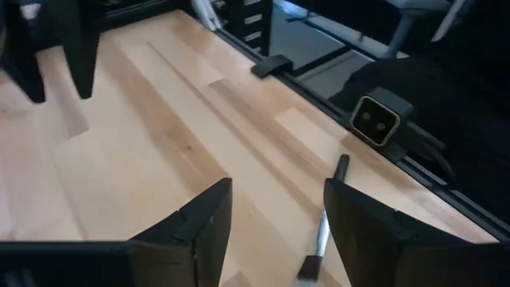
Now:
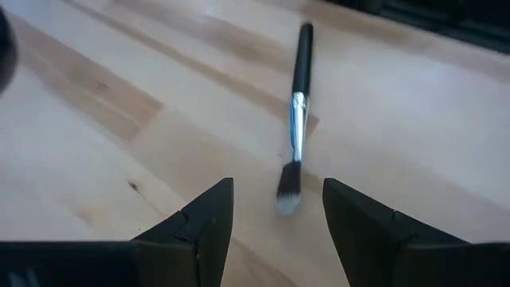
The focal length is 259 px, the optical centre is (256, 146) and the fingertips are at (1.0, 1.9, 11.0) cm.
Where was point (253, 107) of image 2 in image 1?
[293, 202]
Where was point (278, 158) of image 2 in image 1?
[303, 246]
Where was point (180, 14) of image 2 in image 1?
[256, 113]
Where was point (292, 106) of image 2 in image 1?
[321, 215]
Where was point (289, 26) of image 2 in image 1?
[332, 150]
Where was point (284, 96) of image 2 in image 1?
[318, 202]
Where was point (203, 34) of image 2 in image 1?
[270, 134]
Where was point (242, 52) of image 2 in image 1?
[295, 158]
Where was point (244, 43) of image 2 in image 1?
[297, 151]
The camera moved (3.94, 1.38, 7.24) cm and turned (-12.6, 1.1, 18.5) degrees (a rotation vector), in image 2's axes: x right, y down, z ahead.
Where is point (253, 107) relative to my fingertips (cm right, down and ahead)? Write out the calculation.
In image 1: (293, 202)
Lens distortion: small
Corrected for the turn = (293, 202) rotated by (12.6, -1.1, -18.5) degrees = (294, 132)
Parallax in x = 294 - 253 = 41 px
Pixels from centre = 294 - 256 = 38 px
Depth = (focal length * move right - pixels from centre * move ahead) / parallax = (259 * 3.94 - 38 * 7.24) / 41 = (1020.46 - 275.12) / 41 = 745.34 / 41 = 18.2 cm
Right of the camera = (x - centre x) * depth / focal length = (253 - 256) * 18.2 / 259 = -0.2 cm
Down from the camera = (y - centre y) * depth / focal length = (107 - 146) * 18.2 / 259 = -2.7 cm
Offset = (right, down, depth) - fingertips = (-0.2, -2.7, 18.2) - (1.0, 1.9, 11.0) = (-1.2, -4.6, 7.2) cm
If I closed now, would that point be between the fingertips? no
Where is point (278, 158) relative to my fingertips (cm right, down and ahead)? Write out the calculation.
In image 1: (303, 246)
Lens distortion: small
Corrected for the turn = (303, 246) rotated by (12.6, -1.1, -18.5) degrees = (315, 168)
Parallax in x = 315 - 278 = 37 px
Pixels from centre = 315 - 256 = 59 px
Depth = (focal length * move right - pixels from centre * move ahead) / parallax = (259 * 3.94 - 59 * 7.24) / 37 = (1020.46 - 427.16) / 37 = 593.3 / 37 = 16.0 cm
Right of the camera = (x - centre x) * depth / focal length = (278 - 256) * 16.0 / 259 = 1.4 cm
Down from the camera = (y - centre y) * depth / focal length = (158 - 146) * 16.0 / 259 = 0.7 cm
Offset = (right, down, depth) - fingertips = (1.4, 0.7, 16.0) - (1.0, 1.9, 11.0) = (0.4, -1.2, 5.0) cm
If I closed now, would that point be between the fingertips? no
